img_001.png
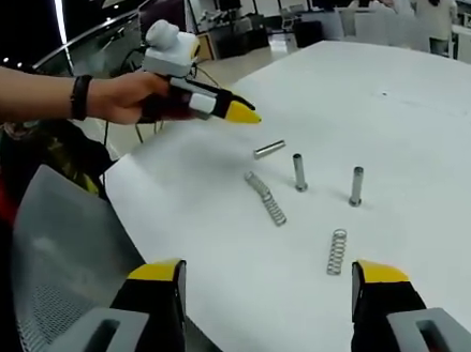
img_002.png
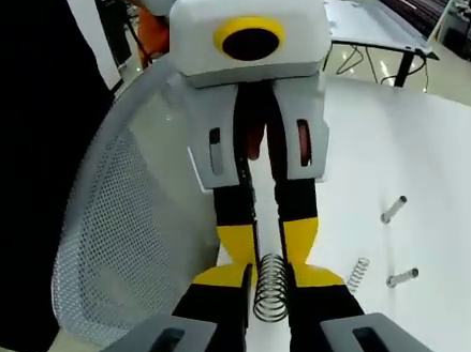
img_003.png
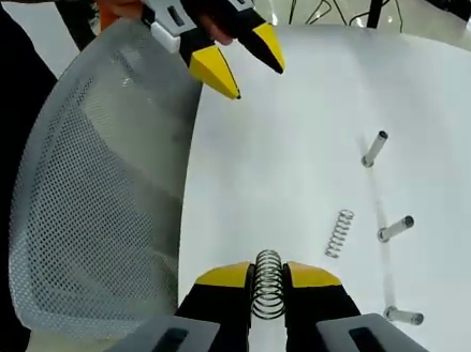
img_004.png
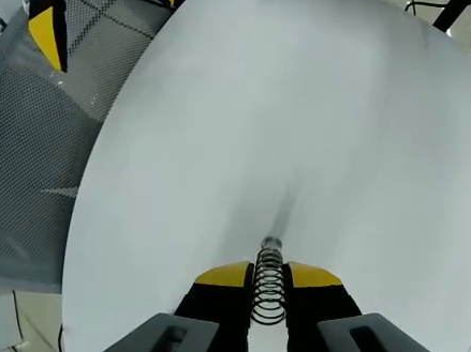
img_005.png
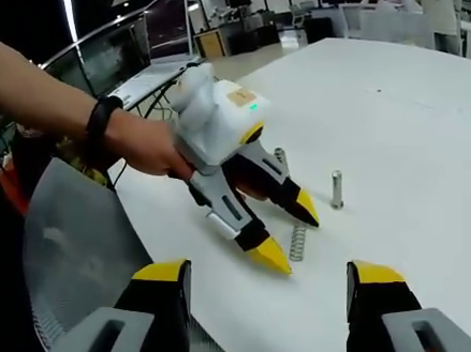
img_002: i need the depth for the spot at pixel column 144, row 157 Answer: ~26.4 centimetres
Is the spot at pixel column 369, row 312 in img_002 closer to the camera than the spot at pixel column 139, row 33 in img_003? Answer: yes
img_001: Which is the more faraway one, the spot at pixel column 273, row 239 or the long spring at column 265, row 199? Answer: the long spring at column 265, row 199
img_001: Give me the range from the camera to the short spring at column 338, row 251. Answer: ~22.2 centimetres
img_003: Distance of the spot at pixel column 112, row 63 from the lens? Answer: ~24.7 centimetres
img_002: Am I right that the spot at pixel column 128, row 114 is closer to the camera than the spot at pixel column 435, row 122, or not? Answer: yes
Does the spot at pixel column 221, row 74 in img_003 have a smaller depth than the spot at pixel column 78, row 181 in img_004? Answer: yes
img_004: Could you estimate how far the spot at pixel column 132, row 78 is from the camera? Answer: ~23.7 centimetres
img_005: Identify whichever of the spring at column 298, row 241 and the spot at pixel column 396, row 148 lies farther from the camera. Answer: the spot at pixel column 396, row 148
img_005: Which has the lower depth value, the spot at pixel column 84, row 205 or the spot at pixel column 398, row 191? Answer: the spot at pixel column 398, row 191
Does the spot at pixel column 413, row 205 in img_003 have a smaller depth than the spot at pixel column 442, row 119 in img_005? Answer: yes
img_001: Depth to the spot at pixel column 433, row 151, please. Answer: ~27.0 centimetres
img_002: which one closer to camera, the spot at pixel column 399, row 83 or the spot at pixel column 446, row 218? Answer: the spot at pixel column 446, row 218
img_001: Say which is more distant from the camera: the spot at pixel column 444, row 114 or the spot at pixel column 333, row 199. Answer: the spot at pixel column 444, row 114
